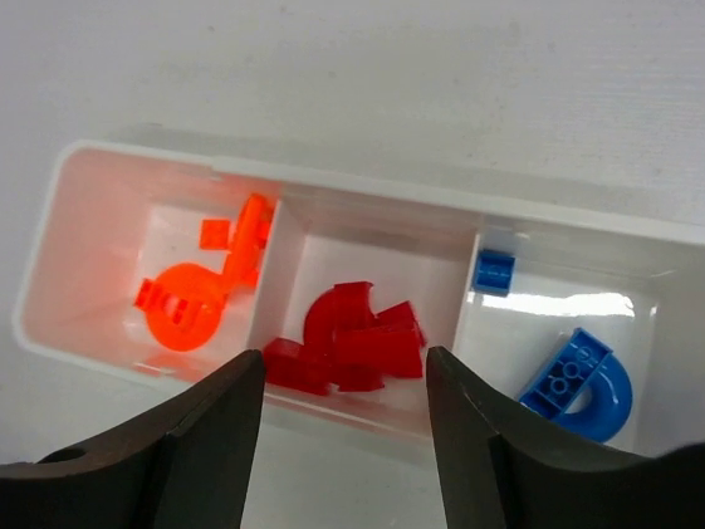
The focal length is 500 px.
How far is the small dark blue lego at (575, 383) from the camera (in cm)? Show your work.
True span ≈ 3.8 cm
Opposite edges: (548, 363), (625, 420)
Apparent span = √((625 - 548)² + (420 - 363)²) = 96 px
Distance from the camera = focal length · true span / apparent span = 500 · 3.8 / 96 = 19.8 cm
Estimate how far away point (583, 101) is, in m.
0.233
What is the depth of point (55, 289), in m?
0.232
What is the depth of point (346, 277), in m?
0.245
